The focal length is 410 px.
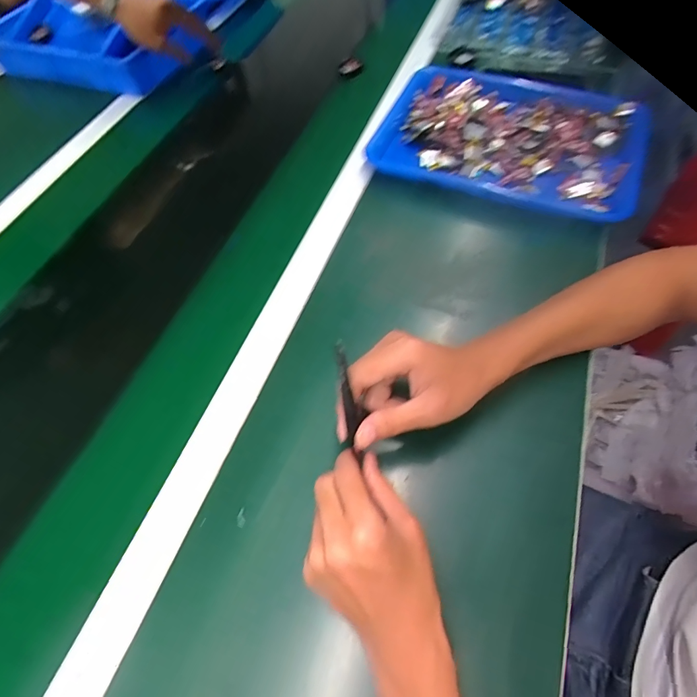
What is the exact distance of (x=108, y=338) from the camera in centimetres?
125.0

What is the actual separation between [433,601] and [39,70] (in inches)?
38.50

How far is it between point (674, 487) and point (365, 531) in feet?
2.307

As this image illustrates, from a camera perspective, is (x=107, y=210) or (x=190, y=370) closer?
(x=107, y=210)

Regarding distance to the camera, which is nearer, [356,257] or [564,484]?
[564,484]

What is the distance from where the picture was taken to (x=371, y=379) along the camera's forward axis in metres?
0.315

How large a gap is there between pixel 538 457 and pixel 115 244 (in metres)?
1.146

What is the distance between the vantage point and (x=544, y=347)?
14.47 inches

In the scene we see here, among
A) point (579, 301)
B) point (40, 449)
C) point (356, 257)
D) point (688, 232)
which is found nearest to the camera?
point (579, 301)

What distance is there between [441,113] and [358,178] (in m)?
0.159

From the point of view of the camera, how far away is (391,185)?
1.803 ft

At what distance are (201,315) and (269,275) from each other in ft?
0.869

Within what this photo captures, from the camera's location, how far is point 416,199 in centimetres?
52.7

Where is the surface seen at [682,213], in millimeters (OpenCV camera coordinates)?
(735, -297, 909)

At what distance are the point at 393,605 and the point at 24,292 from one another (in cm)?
109.9

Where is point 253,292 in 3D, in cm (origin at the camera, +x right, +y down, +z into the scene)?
(-28.7, -16.9, 125.4)

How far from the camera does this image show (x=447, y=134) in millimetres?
555

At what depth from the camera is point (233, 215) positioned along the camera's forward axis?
1.078 metres

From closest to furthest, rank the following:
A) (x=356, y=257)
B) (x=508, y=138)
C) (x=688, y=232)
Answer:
(x=356, y=257), (x=508, y=138), (x=688, y=232)

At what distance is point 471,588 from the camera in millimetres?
322

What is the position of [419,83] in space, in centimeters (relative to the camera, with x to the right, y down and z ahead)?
(10.4, -38.9, 60.7)

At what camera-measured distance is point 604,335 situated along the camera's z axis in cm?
38.6

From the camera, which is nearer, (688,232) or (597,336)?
(597,336)
